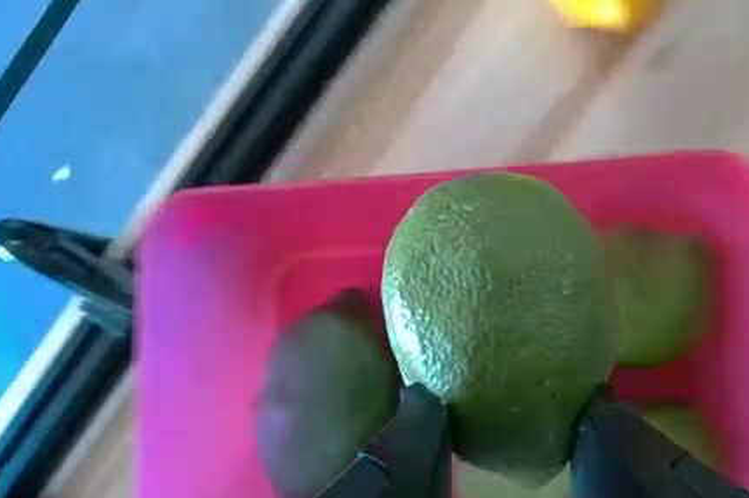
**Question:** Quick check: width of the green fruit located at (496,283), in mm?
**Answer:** roughly 39 millimetres

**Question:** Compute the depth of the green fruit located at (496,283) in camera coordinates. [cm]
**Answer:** It's roughly 9.3 centimetres from the lens.

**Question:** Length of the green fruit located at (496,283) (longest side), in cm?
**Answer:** Maybe 5.7 centimetres.

